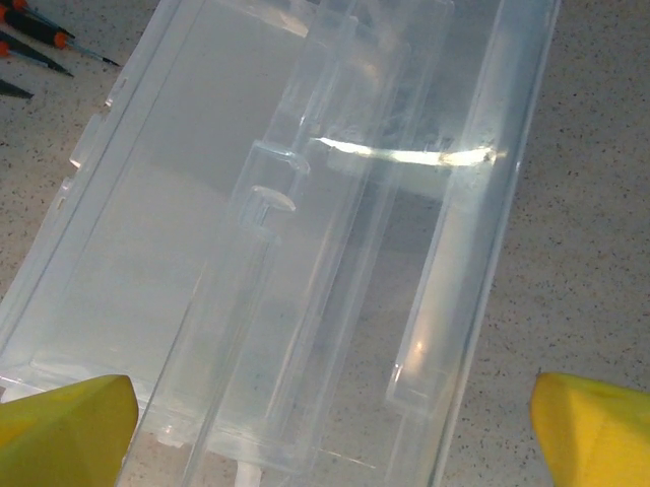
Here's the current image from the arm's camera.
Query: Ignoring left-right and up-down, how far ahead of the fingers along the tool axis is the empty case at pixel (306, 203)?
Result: Approx. 22.7 centimeters.
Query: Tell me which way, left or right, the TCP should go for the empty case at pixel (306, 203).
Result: Left.
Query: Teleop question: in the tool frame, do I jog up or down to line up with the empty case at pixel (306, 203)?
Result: Down.
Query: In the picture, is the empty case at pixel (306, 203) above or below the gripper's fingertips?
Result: Above.
